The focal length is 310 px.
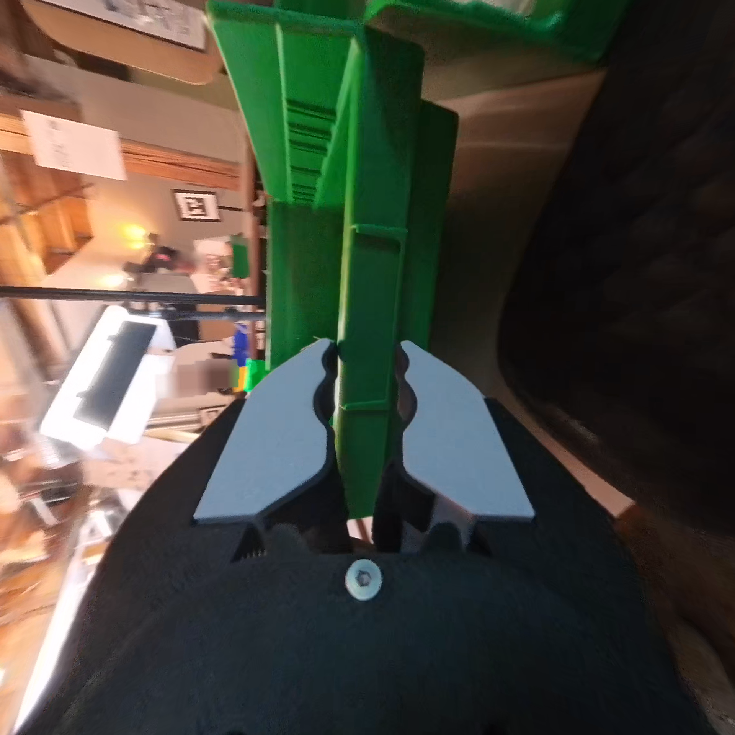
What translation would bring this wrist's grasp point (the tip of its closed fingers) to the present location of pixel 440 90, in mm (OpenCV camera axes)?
(40, -139, 22)

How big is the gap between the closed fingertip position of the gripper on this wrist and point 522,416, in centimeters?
9.7

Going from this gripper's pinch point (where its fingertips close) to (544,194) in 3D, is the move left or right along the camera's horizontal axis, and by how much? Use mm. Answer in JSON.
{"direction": "right", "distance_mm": 89}

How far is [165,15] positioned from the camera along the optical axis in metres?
0.402

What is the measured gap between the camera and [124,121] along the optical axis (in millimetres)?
4852

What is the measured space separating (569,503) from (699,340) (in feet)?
0.241

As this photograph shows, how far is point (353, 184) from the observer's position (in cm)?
11.7

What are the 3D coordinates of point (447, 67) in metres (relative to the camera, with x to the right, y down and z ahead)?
(0.034, -0.126, 0.129)

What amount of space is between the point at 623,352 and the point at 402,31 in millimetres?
131

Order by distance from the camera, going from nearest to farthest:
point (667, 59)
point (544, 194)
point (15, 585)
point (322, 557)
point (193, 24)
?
point (322, 557), point (667, 59), point (544, 194), point (193, 24), point (15, 585)

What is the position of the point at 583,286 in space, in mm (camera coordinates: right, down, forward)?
(85, -32, 122)

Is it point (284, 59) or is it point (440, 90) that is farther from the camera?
point (440, 90)

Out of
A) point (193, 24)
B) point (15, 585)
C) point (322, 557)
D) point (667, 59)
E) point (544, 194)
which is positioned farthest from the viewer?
point (15, 585)

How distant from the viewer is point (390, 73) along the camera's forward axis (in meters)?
0.107

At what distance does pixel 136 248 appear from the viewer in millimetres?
4927

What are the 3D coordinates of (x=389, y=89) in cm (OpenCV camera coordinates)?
(0.8, -9.8, 10.9)

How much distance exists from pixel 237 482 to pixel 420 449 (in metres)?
0.043

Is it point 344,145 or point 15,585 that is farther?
point 15,585

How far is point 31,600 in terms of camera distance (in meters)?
3.316

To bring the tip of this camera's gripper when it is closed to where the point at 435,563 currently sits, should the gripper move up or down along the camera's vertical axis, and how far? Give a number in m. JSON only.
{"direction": "down", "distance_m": 0.042}

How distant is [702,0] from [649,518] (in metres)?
0.175

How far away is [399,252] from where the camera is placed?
129mm

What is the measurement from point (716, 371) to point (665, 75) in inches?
3.74

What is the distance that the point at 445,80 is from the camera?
14.8 cm

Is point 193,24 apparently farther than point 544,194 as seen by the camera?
Yes

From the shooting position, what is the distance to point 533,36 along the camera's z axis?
0.099 metres

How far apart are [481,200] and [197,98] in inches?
248.07
